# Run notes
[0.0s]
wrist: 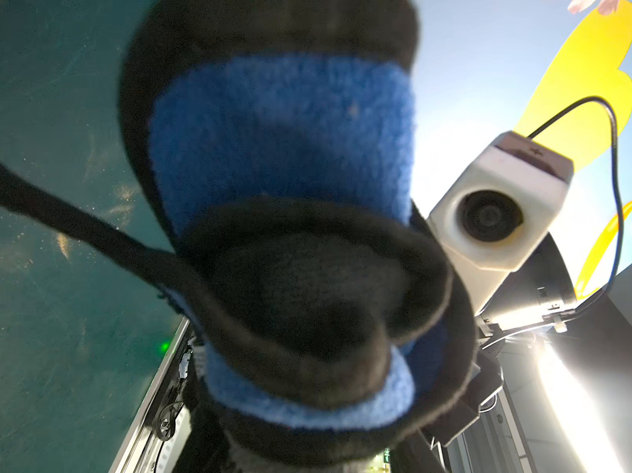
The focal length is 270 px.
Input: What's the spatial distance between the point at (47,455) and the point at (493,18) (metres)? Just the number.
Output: 0.629
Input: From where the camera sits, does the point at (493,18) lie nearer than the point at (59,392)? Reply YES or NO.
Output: NO.
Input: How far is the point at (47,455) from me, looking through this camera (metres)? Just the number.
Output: 0.199
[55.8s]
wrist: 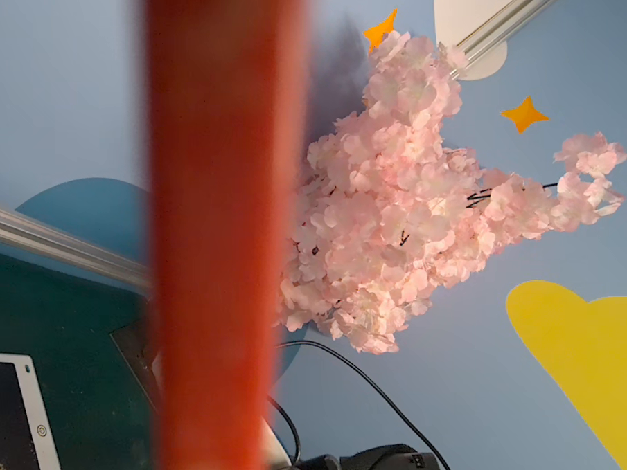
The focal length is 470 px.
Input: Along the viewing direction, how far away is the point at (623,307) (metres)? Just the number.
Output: 0.694
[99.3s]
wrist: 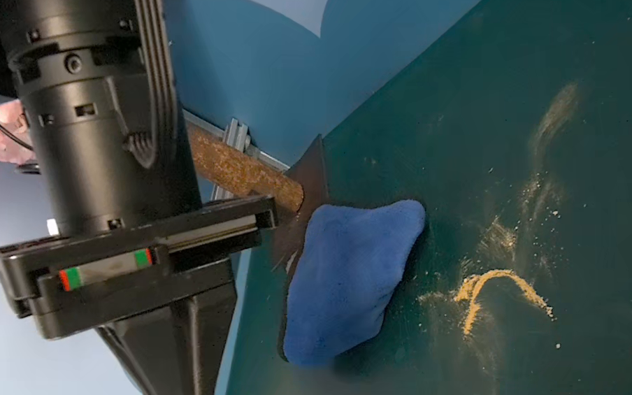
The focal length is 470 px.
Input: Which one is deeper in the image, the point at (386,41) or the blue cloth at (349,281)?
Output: point at (386,41)
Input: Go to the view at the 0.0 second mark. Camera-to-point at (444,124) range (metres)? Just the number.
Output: 0.441
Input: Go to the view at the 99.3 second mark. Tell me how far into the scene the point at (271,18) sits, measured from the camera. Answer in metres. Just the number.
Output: 0.600
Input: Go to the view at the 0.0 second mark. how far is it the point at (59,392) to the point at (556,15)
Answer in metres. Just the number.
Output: 0.650
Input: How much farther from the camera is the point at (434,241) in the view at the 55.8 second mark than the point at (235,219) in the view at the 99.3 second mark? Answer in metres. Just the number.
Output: 0.308
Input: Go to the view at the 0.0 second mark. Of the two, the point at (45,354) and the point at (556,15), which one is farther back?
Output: point at (556,15)
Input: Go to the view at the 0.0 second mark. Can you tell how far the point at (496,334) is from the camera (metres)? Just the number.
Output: 0.212
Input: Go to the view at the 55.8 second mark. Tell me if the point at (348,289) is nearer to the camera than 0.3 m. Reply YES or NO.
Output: NO.
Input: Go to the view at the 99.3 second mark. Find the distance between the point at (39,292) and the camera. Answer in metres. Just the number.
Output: 0.123
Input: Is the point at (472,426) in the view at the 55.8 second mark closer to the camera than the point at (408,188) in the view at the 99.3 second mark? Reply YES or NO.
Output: NO.
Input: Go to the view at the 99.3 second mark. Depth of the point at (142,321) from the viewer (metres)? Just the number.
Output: 0.144
